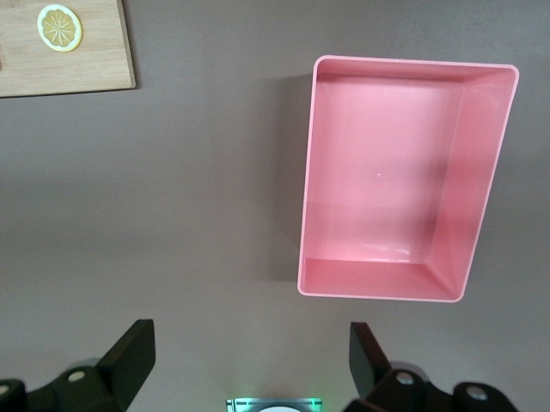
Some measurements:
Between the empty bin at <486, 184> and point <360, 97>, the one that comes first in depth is the empty bin at <486, 184>.
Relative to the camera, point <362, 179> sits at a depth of 52.5 cm.
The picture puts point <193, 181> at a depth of 53.4 cm.
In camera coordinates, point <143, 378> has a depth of 13.6 cm.
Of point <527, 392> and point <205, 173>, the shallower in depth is point <205, 173>.
